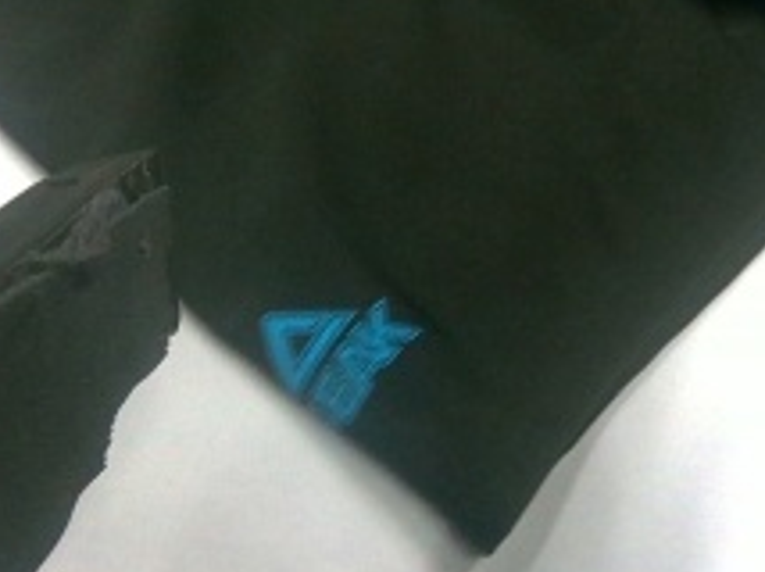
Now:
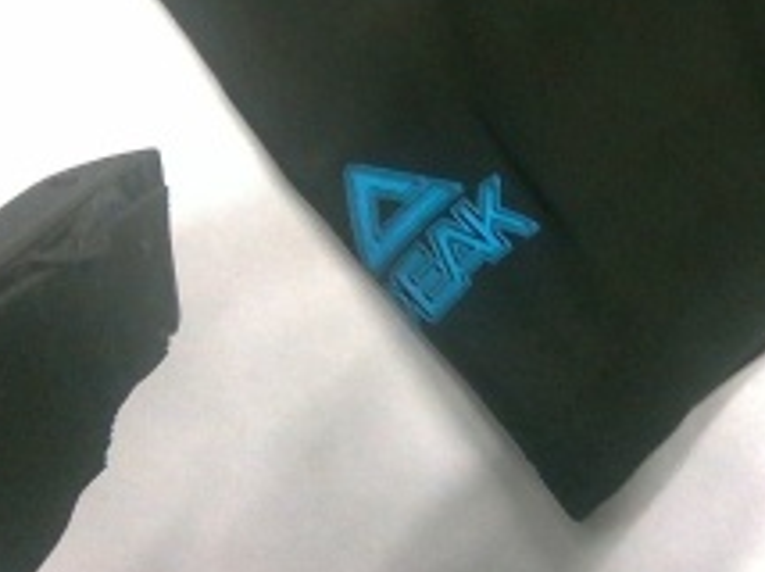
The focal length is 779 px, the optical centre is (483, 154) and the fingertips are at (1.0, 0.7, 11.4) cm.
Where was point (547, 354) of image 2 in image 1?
[441, 429]
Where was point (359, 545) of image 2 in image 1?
out of view
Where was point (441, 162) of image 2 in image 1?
[336, 297]
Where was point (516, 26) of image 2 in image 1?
[381, 179]
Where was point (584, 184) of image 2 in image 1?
[452, 290]
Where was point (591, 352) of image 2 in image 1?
[477, 419]
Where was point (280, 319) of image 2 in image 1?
[220, 450]
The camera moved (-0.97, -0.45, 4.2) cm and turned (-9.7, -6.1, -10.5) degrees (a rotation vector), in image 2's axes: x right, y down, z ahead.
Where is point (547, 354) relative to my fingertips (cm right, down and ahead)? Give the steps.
Match in image 1: (441, 429)
Lens distortion: small
Corrected for the turn = (441, 429) rotated by (9.7, 6.1, 10.5) degrees = (488, 284)
Shift in y = 284 - 354 = -70 px
Pixels from centre = 284 - 154 = 130 px
Depth = (focal length * move down - pixels from centre * move ahead) / shift = (779 * (-0.45) - 130 * 4.2) / (-70) = (-350.55 - 546) / (-70) = -896.55 / (-70) = 12.8 cm
Right of the camera = (x - centre x) * depth / focal length = (547 - 483) * 12.8 / 779 = 1.1 cm
Down from the camera = (y - centre y) * depth / focal length = (354 - 154) * 12.8 / 779 = 3.3 cm
Offset = (right, down, depth) - fingertips = (1.1, 3.3, 12.8) - (1.0, 0.7, 11.4) = (0.1, 2.6, 1.4) cm
Between the fingers? no
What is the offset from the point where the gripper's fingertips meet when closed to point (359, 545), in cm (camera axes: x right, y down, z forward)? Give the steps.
Match in image 1: out of view, so can't triangulate
Depth: about 12.2 cm
Right of the camera = (x - centre x) * depth / focal length = (359 - 483) * 12.2 / 779 = -1.9 cm
Down from the camera = (y - centre y) * depth / focal length = (545 - 154) * 12.2 / 779 = 6.1 cm
Offset = (right, down, depth) - fingertips = (-1.9, 6.1, 12.2) - (1.0, 0.7, 11.4) = (-2.9, 5.4, 0.8) cm
Between the fingers? no
